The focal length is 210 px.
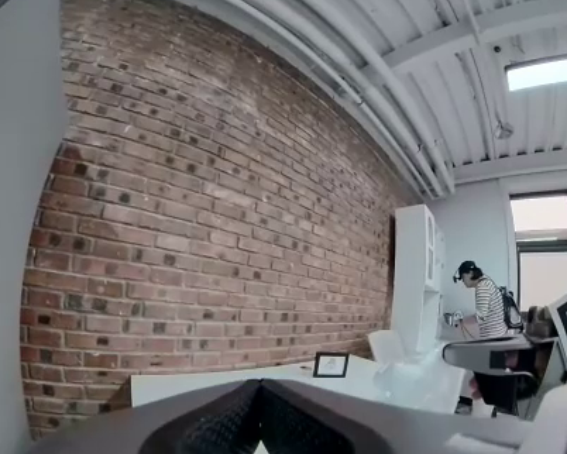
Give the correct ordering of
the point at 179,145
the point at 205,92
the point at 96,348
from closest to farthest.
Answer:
1. the point at 96,348
2. the point at 179,145
3. the point at 205,92

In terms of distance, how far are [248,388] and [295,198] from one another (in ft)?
3.449

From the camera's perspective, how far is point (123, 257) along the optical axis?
55.7cm

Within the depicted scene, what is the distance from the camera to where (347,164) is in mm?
1537

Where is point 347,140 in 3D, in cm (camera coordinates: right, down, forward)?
(48.1, -66.2, 161.4)

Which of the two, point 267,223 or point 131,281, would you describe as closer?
point 131,281

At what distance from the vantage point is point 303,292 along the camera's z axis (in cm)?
104.0

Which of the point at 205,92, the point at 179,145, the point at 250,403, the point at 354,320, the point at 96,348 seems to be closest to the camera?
the point at 250,403

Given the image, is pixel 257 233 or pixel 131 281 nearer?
pixel 131 281

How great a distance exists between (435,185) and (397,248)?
1.377 meters

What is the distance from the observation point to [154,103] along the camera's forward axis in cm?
71.5

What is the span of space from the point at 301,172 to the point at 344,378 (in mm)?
1034

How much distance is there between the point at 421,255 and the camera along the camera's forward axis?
1578 millimetres

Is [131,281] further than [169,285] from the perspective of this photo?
No

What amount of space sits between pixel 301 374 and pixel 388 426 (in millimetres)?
903

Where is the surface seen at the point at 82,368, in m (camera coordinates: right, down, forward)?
(-0.609, 0.392, 0.383)

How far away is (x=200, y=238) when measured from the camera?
743mm

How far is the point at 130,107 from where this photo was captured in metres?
0.653

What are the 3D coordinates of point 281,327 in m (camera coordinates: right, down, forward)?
(-0.004, 0.461, 0.905)

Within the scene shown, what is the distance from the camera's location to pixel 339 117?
5.278 ft

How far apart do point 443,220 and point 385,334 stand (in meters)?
2.202

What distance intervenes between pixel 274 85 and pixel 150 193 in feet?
3.154

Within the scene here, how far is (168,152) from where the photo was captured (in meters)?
0.722
